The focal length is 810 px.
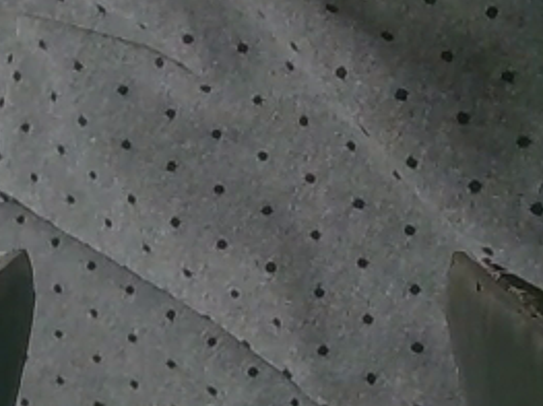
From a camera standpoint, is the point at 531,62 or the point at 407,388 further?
the point at 407,388

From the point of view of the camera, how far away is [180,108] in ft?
1.068

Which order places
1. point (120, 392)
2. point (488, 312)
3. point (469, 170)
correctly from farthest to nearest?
point (120, 392) → point (469, 170) → point (488, 312)

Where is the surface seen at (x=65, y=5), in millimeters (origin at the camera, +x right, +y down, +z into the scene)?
(-86, -83, 328)

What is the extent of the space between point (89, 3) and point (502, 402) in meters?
0.253

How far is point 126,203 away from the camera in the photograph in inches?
13.25

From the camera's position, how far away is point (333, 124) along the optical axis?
30.3 cm

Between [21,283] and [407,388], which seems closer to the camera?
[21,283]

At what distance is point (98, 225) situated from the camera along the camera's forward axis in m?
0.350

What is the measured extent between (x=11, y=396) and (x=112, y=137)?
8.09 inches

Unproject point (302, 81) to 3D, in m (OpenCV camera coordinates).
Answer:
(0.011, -0.047, 0.305)

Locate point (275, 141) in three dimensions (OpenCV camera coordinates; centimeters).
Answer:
(0.1, -2.5, 31.5)

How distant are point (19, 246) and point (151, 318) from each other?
0.077m

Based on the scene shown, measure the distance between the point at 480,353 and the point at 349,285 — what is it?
0.584ft

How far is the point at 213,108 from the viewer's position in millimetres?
321

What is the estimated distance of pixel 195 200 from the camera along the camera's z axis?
1.068 ft

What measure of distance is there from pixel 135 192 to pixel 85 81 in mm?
50

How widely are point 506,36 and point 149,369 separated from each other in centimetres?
20.1

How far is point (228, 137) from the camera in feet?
1.057

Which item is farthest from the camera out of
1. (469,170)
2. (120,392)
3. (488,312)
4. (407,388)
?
(120,392)

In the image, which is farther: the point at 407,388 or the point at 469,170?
the point at 407,388

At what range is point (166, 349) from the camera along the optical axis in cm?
34.7

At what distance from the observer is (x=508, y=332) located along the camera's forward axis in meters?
0.117
